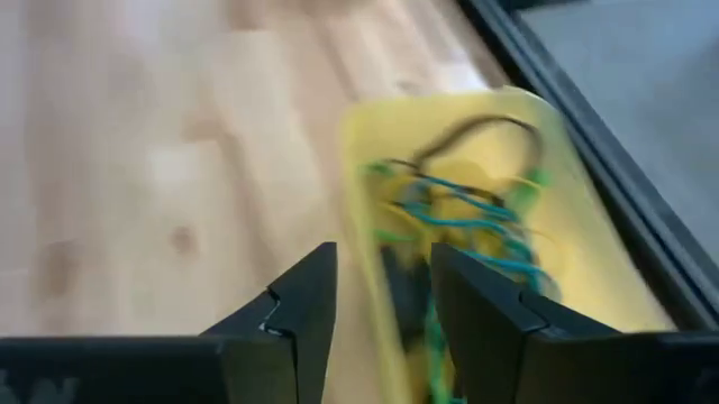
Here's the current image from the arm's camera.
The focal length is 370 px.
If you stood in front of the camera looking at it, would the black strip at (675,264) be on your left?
Yes
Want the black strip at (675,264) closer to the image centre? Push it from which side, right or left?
Right
